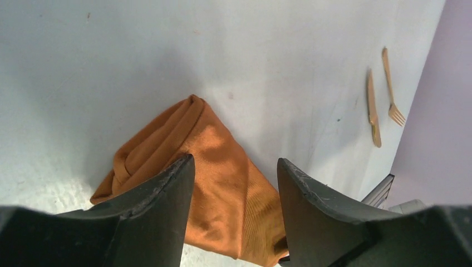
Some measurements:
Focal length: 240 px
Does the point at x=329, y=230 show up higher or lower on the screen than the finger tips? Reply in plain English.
The point at x=329, y=230 is lower in the image.
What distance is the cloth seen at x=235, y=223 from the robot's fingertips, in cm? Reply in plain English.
The Euclidean distance from the gripper fingertips to the cloth seen at x=235, y=223 is 8.6 centimeters.
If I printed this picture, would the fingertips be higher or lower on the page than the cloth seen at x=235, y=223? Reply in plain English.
The fingertips are higher in the picture.
